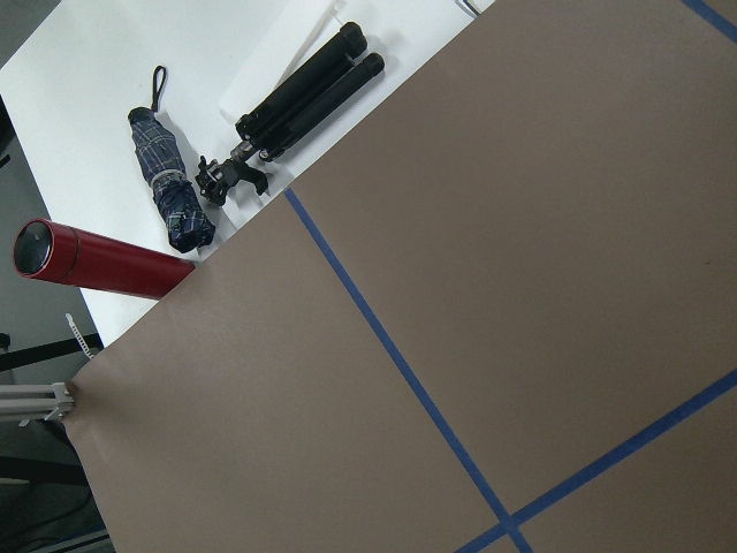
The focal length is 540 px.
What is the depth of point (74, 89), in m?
0.925
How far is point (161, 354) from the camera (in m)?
0.630
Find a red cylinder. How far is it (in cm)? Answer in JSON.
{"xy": [52, 252], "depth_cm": 55.2}
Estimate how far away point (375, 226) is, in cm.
55.1
